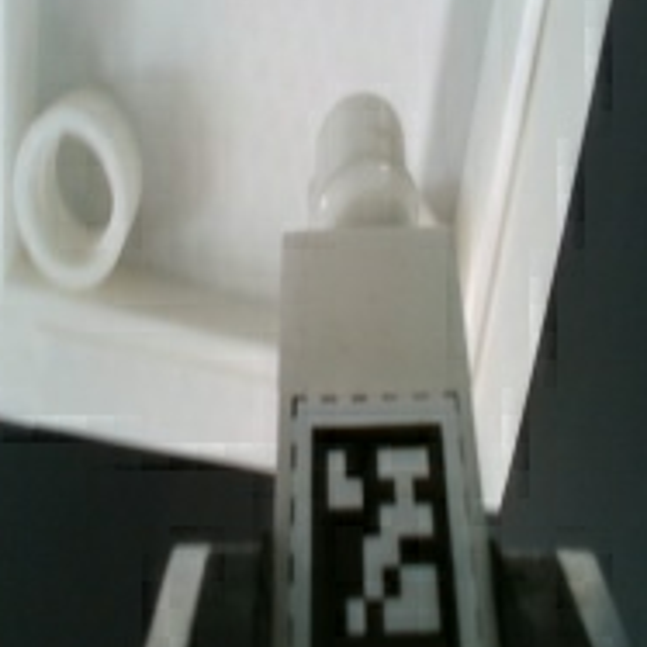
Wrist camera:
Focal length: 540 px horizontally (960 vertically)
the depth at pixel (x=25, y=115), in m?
It's roughly 0.179 m from the lens.

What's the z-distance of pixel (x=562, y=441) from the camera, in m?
Looks like 0.243 m.

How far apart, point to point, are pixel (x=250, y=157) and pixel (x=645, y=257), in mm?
About 166 mm.

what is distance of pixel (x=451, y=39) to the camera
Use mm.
The camera is 196 mm from pixel (x=451, y=39).

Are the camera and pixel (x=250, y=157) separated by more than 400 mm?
no

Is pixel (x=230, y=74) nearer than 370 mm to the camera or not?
yes

